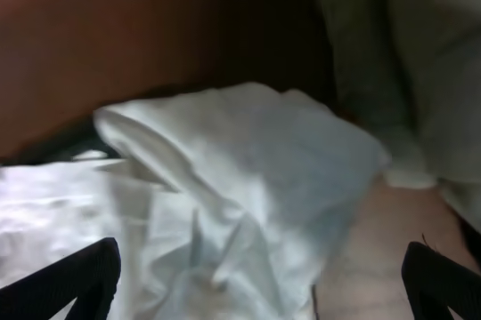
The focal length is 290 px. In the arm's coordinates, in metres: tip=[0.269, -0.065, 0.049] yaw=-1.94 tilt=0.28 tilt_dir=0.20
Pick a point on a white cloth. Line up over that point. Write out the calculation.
White cloth: pixel (224, 203)
Spot straight below the gripper: (274, 216)
Error right in the image: about -0.026 m
Error up in the image: about 0.003 m
Image right, in the arm's axes = (cos(yaw), sin(yaw)) = (cos(-1.94), sin(-1.94)) = (-0.361, -0.933)
Image up, in the arm's axes = (-sin(yaw), cos(yaw)) = (0.933, -0.361)
Move = error right * image right + error up * image up = -0.026 * (-0.361, -0.933) + 0.003 * (0.933, -0.361) = (0.012, 0.023) m
New position = tip + move = (0.269, -0.065) + (0.012, 0.023) = (0.281, -0.042) m
Length of the move = sqrt(0.012^2 + 0.023^2) = 0.026 m
Lined up before the move (within 0.02 m)? 0.026 >= 0.02, so no
